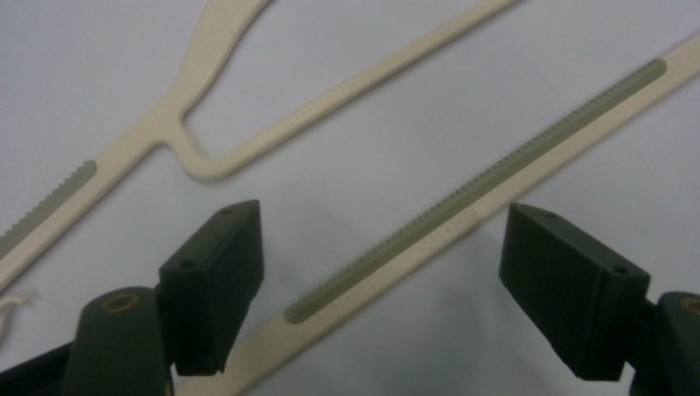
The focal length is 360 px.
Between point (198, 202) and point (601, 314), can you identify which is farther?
point (198, 202)

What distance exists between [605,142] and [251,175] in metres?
0.12

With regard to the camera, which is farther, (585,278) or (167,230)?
(167,230)

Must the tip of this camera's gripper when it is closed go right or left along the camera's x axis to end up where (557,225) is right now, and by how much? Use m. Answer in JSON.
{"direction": "right", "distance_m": 0.037}

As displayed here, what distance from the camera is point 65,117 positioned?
123 mm

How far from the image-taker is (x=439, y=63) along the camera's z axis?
0.414 ft

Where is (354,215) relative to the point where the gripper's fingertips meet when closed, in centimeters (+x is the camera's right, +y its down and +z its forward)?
(-0.7, -0.1, 0.4)

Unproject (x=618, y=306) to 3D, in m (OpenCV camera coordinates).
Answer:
(0.048, 0.019, 0.064)

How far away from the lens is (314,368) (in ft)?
0.35

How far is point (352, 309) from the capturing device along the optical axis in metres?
0.11

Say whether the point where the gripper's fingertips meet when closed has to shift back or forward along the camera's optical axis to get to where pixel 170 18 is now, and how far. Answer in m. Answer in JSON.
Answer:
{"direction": "forward", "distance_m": 0.018}

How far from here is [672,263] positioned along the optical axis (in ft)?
0.37

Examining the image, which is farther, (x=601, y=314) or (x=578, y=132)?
(x=578, y=132)

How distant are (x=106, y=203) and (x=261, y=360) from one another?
0.234ft

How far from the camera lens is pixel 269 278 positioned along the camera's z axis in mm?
112

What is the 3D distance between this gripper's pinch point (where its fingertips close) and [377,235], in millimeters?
6

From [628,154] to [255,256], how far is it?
0.407 ft

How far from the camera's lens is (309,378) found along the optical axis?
0.11 metres

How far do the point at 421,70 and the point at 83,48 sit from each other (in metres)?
0.12

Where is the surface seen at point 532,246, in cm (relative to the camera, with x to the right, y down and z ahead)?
(4.2, 1.1, 8.2)

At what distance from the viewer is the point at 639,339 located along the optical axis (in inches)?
2.51

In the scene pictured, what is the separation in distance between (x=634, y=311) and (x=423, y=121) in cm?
7.9

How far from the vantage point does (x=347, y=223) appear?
11.5 cm

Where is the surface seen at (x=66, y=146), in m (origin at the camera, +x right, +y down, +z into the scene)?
(-0.096, -0.018, 0.121)
